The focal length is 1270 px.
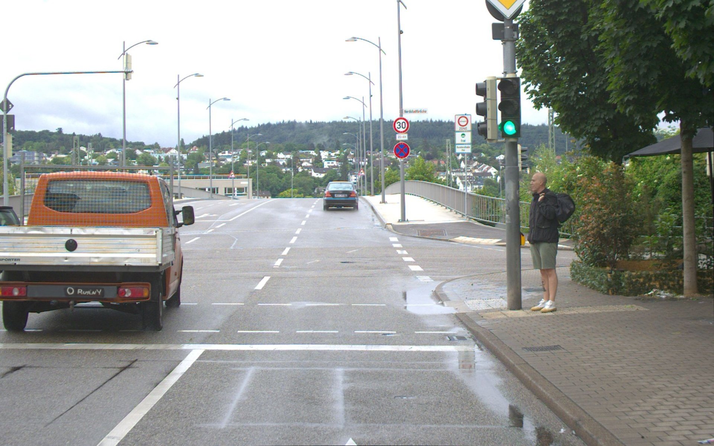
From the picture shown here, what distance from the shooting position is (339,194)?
60.9m

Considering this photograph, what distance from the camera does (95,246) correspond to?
13.9 metres

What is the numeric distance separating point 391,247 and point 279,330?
795 inches

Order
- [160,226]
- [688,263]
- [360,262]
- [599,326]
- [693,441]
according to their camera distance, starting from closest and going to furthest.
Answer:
[693,441], [599,326], [160,226], [688,263], [360,262]

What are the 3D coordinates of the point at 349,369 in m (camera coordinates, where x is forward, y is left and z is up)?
(11.96, 0.05, -1.40)

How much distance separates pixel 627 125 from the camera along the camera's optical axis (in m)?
22.1

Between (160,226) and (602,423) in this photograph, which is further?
(160,226)

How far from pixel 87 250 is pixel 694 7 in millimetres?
6959

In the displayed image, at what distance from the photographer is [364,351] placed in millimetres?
13405

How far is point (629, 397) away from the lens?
957cm

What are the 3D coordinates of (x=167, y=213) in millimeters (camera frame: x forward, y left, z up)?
(16129, 2368, 64)

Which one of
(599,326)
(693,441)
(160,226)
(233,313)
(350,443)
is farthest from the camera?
(233,313)

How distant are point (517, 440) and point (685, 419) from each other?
112 cm

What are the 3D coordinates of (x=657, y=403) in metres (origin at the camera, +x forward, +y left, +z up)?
(9.14, -2.17, -1.32)

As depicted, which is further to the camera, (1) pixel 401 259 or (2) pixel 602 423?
(1) pixel 401 259

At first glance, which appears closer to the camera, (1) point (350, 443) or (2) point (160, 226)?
(1) point (350, 443)

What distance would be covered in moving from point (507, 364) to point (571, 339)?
1418mm

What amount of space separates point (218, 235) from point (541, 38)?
63.1ft

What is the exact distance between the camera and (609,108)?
21833 mm

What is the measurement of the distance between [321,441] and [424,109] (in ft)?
126

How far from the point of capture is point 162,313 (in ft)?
48.2

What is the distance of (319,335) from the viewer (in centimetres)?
1494

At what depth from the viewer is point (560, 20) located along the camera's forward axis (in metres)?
21.5
